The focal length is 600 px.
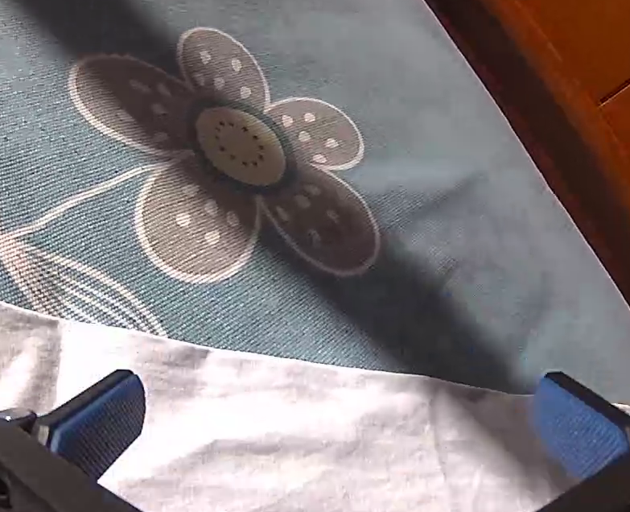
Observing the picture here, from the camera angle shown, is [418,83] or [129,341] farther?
[418,83]

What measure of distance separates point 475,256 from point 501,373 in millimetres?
72

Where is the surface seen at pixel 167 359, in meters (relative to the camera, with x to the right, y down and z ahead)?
(-0.050, 0.035, 0.197)

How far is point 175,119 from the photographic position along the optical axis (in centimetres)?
25.4

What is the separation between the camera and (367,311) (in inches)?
10.58

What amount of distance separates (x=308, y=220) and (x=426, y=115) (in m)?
0.163

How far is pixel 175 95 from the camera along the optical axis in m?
0.261

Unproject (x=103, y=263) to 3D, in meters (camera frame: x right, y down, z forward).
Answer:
(-0.074, 0.003, 0.200)

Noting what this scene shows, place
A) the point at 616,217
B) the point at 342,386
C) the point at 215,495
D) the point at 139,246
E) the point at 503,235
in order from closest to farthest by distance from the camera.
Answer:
the point at 215,495, the point at 139,246, the point at 342,386, the point at 503,235, the point at 616,217

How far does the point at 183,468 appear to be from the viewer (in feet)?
0.590

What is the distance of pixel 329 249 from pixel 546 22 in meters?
0.341

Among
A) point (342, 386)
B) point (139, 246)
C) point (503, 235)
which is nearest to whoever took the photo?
point (139, 246)

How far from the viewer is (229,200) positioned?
25.3 cm

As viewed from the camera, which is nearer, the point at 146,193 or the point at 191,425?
the point at 191,425

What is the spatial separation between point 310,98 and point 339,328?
135 mm

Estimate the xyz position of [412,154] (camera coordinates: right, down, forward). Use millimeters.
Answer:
(58, -61, 355)

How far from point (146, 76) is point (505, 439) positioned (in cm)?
24.6

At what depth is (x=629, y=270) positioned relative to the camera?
0.481 meters

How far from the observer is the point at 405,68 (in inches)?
16.10

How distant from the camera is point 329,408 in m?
0.227

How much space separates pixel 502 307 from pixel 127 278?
22.3cm

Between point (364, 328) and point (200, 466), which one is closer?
point (200, 466)

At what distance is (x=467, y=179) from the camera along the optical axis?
1.261 ft
